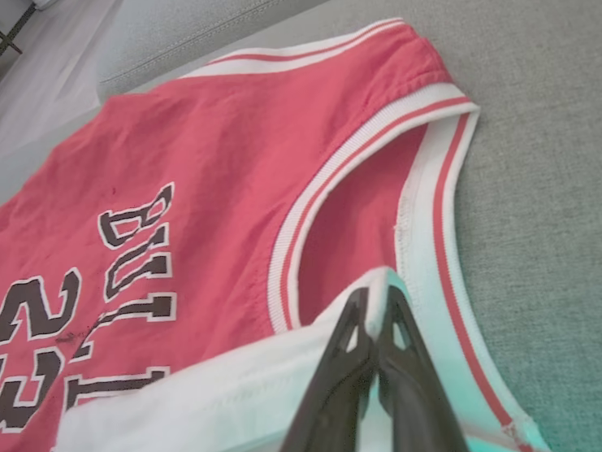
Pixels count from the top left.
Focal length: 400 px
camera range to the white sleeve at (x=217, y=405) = 4.7 inches
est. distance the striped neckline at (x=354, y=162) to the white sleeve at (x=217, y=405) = 4.1 inches
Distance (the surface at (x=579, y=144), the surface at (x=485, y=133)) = 1.5 inches
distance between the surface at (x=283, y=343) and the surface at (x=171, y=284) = 3.7 inches
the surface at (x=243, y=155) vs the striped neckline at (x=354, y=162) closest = the striped neckline at (x=354, y=162)
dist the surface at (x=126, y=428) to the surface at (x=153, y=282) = 2.9 inches
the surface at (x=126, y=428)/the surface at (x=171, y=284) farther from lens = the surface at (x=171, y=284)
